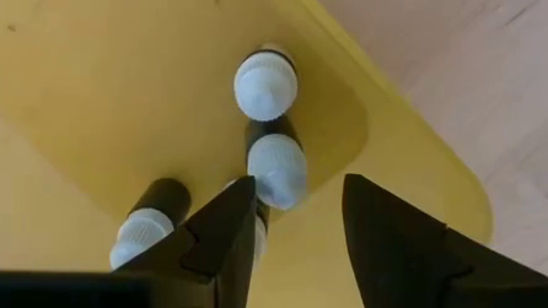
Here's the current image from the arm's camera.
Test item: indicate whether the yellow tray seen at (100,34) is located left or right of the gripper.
left
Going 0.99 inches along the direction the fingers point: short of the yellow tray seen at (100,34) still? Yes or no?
Yes.
